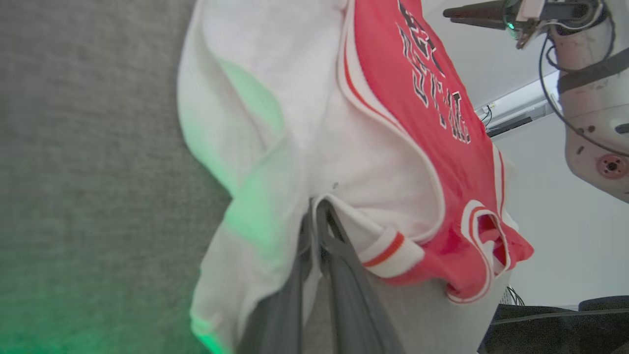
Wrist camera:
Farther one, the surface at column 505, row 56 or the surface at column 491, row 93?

surface at column 491, row 93

